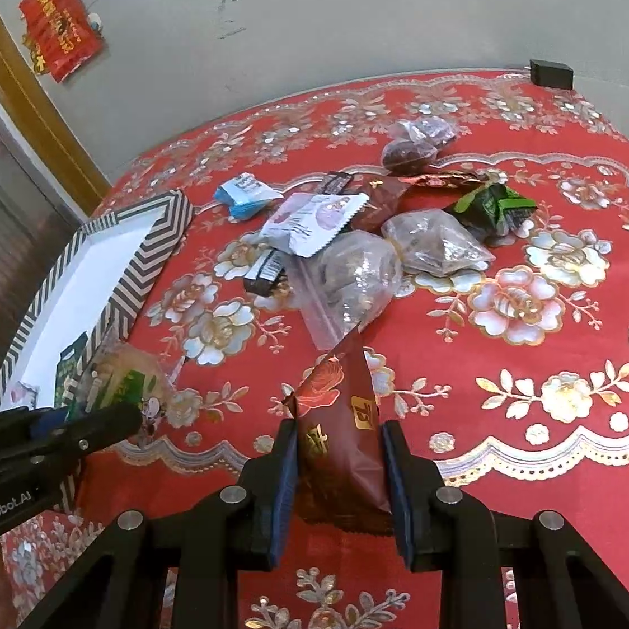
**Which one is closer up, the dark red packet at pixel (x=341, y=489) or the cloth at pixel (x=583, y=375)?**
The dark red packet.

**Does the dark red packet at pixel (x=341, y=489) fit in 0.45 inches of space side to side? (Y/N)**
N.

